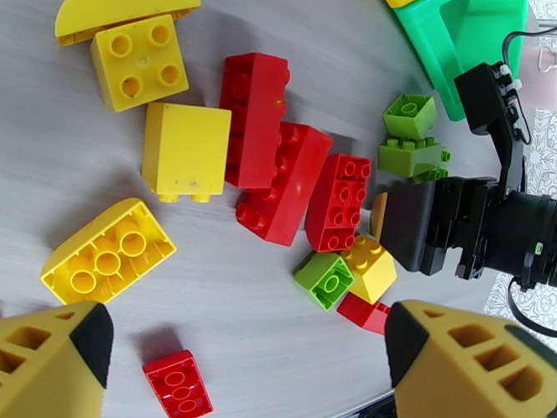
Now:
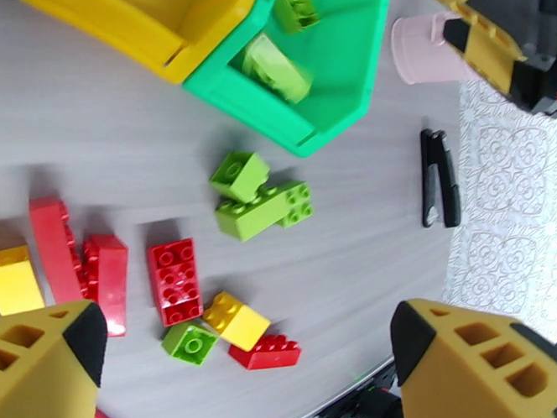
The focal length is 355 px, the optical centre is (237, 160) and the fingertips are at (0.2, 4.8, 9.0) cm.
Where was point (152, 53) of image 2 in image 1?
out of view
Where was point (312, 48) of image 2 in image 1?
[460, 37]
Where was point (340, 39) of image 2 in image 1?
[489, 34]
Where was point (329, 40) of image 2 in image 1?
[477, 34]
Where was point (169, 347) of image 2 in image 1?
[308, 281]
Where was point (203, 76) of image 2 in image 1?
[421, 7]
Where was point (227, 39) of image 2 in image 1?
out of view
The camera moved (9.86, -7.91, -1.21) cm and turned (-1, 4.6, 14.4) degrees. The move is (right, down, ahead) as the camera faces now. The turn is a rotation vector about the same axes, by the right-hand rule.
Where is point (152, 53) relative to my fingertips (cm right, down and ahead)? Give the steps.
In image 1: out of view, so can't triangulate
Estimated depth ≈ 20.1 cm
Right of the camera ≈ -5.1 cm
Down from the camera ≈ -6.4 cm
Offset = (right, down, depth) − fingertips = (-5.1, -6.4, 20.1) − (0.2, 4.8, 9.0) = (-5.3, -11.2, 11.1) cm
Between the fingers? no
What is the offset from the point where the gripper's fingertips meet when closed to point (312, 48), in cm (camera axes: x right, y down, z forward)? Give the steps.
In image 1: (460, 37)
Lens distortion: too large to triangulate
Estimated depth ≈ 30.3 cm
Right of the camera ≈ 6.8 cm
Down from the camera ≈ -10.1 cm
Offset = (right, down, depth) − fingertips = (6.8, -10.1, 30.3) − (0.2, 4.8, 9.0) = (6.6, -14.9, 21.3) cm
Between the fingers? no
